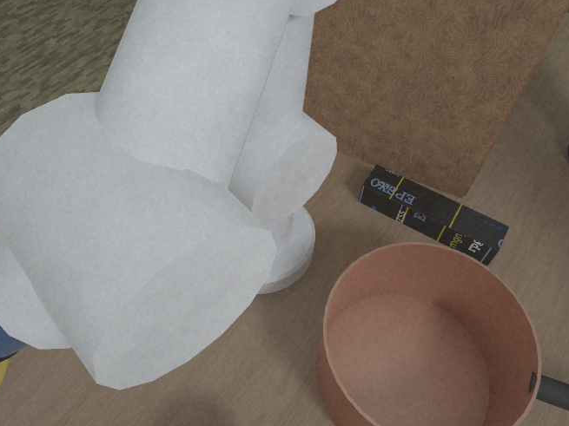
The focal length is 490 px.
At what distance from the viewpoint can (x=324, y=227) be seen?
25.74 inches

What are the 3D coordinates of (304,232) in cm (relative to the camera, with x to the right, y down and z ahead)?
(2.5, 2.4, 60.7)

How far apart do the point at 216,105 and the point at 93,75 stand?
1.94 metres

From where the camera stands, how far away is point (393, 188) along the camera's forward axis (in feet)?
2.12

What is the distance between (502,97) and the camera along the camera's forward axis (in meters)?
0.54

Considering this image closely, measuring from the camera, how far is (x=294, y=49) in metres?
0.36

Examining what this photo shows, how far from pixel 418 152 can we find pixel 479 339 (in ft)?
0.83

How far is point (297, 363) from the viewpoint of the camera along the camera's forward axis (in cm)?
54.9

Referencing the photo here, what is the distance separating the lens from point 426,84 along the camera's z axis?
1.888 ft

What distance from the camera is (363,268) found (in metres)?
0.52

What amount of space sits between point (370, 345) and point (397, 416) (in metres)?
0.08

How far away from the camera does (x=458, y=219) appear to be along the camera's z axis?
24.41 inches

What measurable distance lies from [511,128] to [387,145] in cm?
23.9

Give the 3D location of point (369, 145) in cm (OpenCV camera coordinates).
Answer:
(12.0, -9.5, 69.1)

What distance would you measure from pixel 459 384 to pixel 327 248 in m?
0.22

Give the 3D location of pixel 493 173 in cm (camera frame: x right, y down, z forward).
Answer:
(30.7, -5.9, 71.6)

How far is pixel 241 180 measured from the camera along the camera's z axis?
427mm
